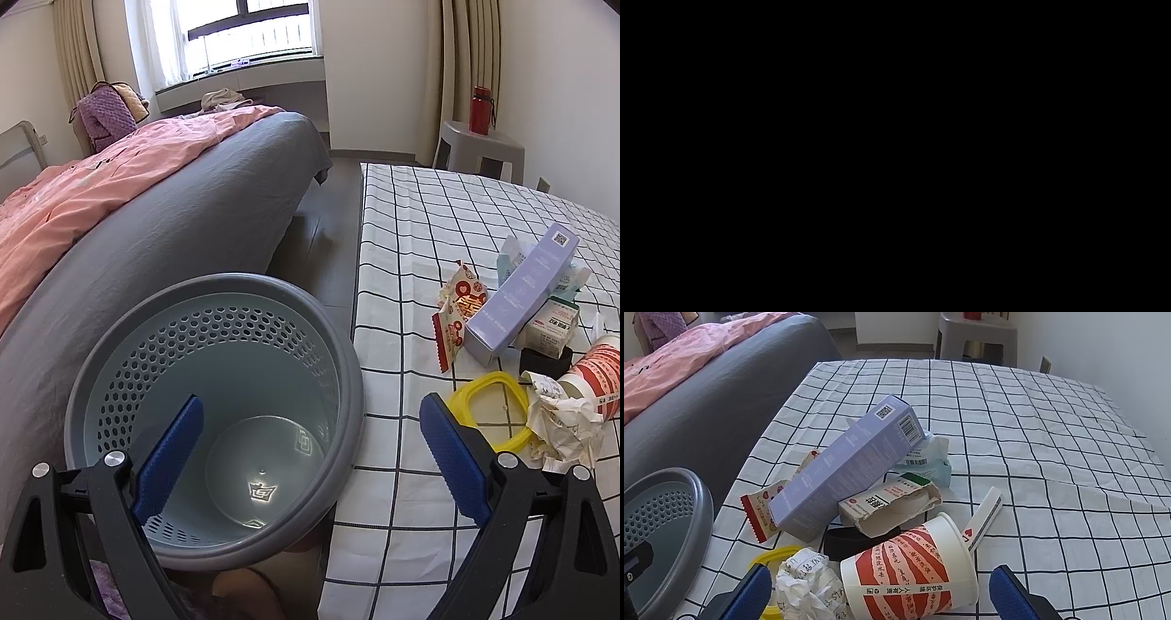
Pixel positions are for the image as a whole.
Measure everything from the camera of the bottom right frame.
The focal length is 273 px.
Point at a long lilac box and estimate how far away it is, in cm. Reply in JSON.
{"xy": [845, 469], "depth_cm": 21.8}
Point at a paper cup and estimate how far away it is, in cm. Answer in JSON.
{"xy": [909, 577], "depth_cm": 15.9}
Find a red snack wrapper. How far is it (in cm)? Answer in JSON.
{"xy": [759, 513], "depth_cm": 23.9}
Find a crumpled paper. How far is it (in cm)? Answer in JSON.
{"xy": [809, 614], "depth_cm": 13.8}
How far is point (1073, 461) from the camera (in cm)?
30.5
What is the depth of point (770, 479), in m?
0.304
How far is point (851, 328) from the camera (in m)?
2.144
